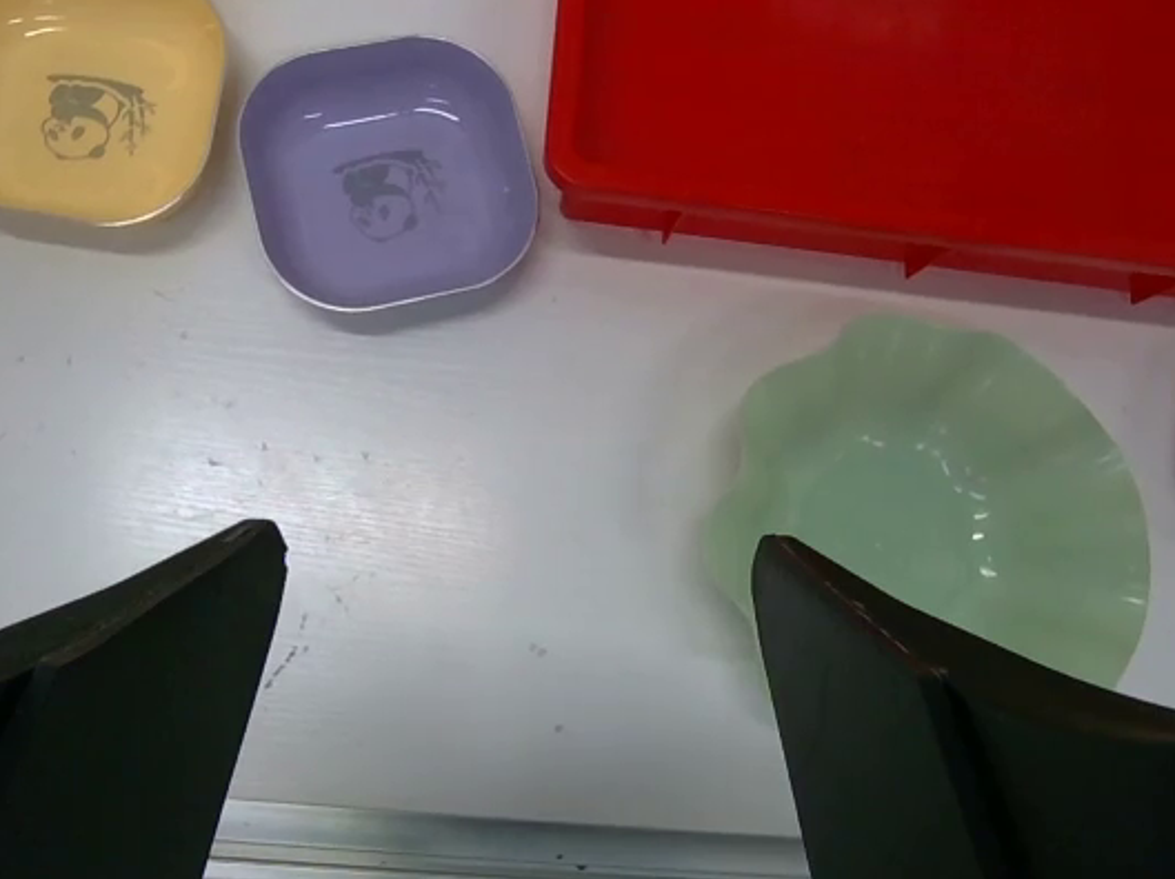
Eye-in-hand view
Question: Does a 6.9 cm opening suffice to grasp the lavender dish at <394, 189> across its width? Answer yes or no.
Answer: no

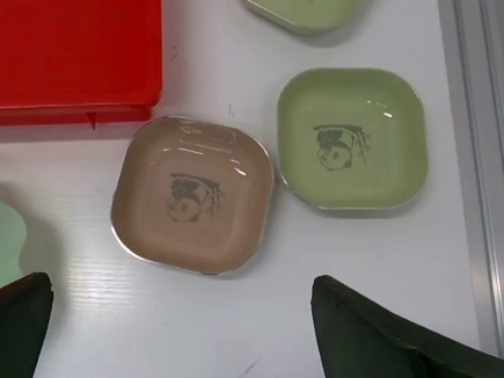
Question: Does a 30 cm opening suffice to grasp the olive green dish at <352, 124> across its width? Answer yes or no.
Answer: yes

